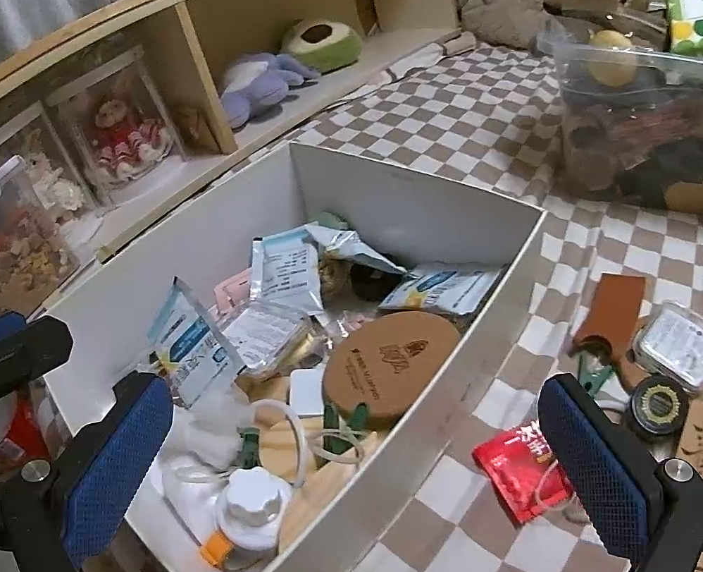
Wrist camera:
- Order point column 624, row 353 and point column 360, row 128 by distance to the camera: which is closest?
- Point column 624, row 353, I think.
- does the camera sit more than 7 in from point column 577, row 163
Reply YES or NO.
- YES
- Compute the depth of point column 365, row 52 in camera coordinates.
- It's about 30.6 in away.
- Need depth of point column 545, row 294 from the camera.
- The depth is 12.9 in.
